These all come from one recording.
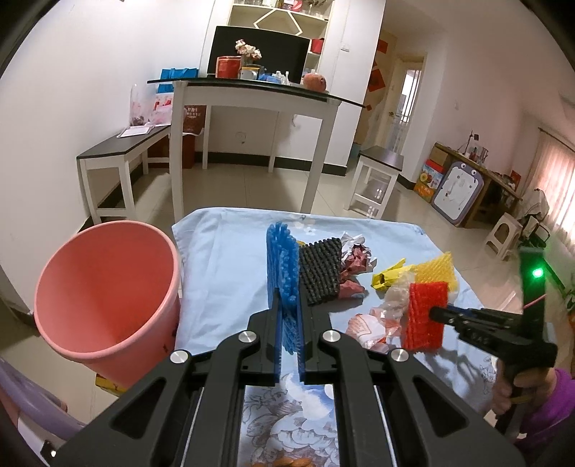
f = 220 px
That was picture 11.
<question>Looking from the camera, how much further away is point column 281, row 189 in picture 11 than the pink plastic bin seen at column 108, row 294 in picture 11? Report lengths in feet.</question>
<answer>4.7</answer>
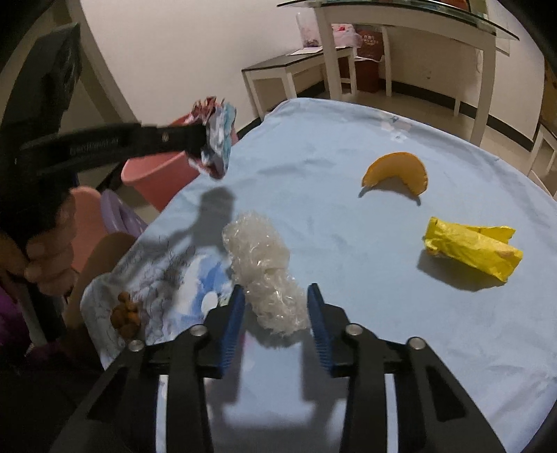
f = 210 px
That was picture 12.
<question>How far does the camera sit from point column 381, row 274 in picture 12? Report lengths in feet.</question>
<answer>0.5</answer>
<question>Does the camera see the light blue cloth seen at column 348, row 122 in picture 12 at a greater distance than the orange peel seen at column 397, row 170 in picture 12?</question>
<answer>yes</answer>
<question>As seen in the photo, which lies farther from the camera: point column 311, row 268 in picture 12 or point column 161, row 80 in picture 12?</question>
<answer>point column 161, row 80 in picture 12</answer>
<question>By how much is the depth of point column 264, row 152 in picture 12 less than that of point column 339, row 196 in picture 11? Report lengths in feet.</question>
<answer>5.2</answer>
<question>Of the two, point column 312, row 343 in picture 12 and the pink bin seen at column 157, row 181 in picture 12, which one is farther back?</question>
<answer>pink bin seen at column 157, row 181 in picture 12</answer>
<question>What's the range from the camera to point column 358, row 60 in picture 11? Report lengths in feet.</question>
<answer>5.0</answer>
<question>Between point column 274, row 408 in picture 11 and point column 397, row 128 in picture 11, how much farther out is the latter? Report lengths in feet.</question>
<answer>8.9</answer>
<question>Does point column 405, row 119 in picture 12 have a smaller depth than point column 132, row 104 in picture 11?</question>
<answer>yes</answer>
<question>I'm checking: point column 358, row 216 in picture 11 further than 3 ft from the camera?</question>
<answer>yes</answer>
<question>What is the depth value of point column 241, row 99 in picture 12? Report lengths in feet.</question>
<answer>3.4</answer>
